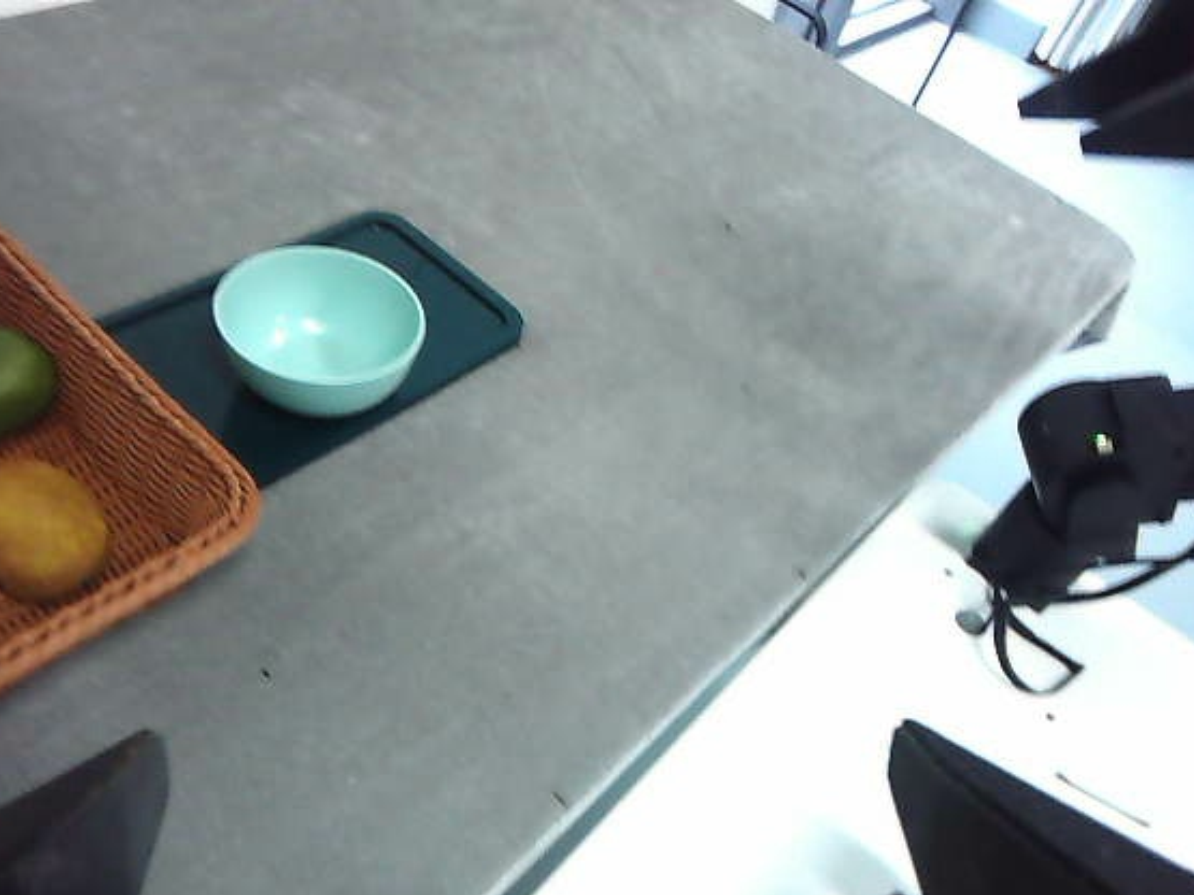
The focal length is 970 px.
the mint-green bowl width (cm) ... 12.2
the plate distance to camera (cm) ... 68.9
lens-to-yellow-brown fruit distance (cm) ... 44.9
